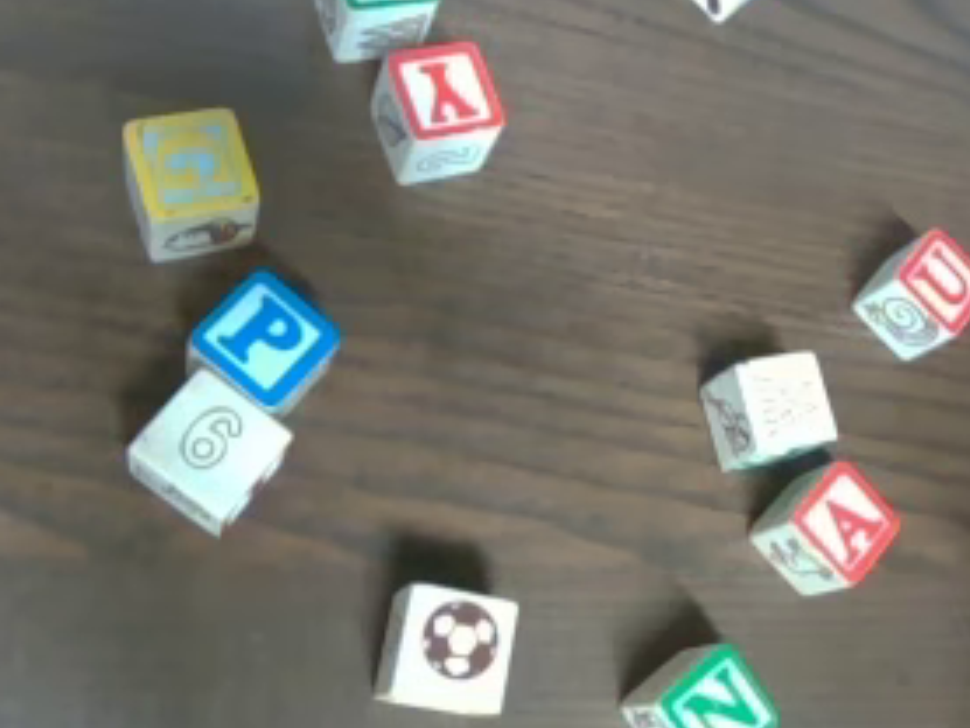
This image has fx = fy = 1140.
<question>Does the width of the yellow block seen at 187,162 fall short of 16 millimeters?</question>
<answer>Nope</answer>
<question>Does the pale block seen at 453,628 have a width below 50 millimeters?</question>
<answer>Yep</answer>
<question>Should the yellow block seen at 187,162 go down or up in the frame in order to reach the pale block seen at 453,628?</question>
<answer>Down</answer>
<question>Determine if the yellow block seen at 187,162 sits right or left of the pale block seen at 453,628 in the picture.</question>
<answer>Left</answer>
